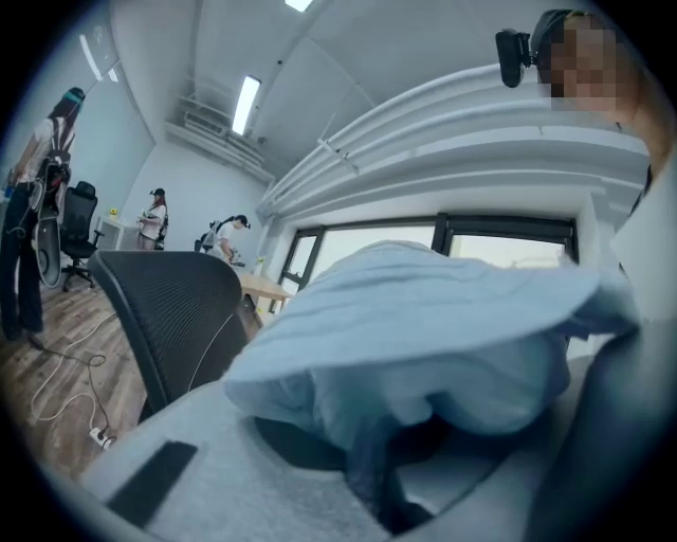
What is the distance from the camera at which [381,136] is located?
90.6cm

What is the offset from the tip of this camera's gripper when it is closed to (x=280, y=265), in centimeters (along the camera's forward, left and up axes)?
(279.8, 120.0, 16.8)

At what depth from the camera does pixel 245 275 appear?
194.5 cm

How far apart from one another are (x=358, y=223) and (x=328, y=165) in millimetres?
739

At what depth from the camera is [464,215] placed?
0.999 m

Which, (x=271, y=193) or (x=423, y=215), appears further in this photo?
(x=271, y=193)

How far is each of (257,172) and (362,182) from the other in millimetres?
2903

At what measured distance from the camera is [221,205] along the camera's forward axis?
9.254ft

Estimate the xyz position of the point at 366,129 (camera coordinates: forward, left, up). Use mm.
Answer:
(821, -144, 904)

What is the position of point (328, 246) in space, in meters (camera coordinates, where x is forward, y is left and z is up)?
(2.206, 0.215, 0.350)

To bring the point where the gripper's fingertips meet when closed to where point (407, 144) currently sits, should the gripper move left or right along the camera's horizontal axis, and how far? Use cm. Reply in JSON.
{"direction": "right", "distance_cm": 39.9}

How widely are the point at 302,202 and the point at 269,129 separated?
1.750 m

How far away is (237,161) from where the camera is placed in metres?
2.661

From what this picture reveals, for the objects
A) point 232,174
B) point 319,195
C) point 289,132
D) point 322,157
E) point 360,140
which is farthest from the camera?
point 232,174

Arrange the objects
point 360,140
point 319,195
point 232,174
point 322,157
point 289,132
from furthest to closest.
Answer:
point 232,174 > point 289,132 > point 319,195 > point 322,157 > point 360,140

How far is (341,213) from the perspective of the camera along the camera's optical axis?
1726mm

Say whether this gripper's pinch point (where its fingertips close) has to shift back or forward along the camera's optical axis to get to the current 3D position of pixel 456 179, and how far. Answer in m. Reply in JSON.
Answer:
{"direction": "forward", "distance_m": 0.698}

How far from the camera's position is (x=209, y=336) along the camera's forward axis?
0.224 m

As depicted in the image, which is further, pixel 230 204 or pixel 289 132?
pixel 230 204

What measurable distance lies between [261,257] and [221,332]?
91.03 inches

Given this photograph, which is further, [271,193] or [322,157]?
[271,193]

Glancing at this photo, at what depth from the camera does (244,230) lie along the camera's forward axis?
3.250 meters

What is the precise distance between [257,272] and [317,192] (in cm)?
149.3

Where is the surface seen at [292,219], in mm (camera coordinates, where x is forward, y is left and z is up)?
(2675, 905, 909)

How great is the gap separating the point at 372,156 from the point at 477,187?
747mm

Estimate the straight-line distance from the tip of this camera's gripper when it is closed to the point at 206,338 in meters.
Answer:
0.271

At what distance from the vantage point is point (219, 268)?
0.295 meters
